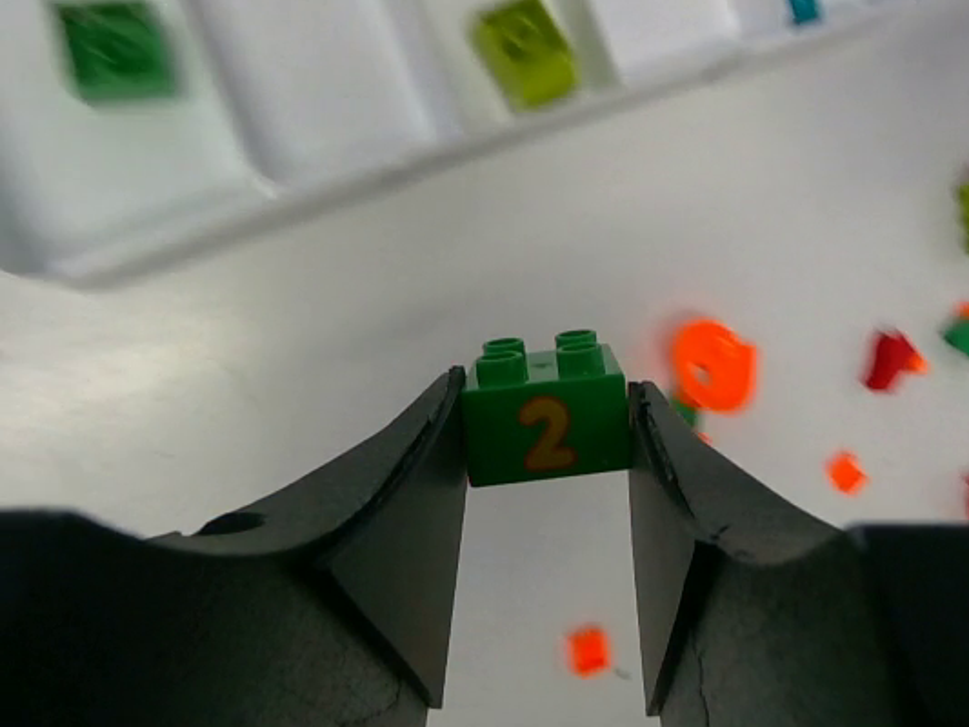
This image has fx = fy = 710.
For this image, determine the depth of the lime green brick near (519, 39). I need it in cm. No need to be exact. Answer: It's about 31 cm away.
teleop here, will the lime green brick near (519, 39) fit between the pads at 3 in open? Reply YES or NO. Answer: YES
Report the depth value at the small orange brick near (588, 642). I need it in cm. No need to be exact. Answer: Roughly 33 cm.
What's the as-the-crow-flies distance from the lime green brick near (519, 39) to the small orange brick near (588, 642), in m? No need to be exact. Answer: ~0.28 m
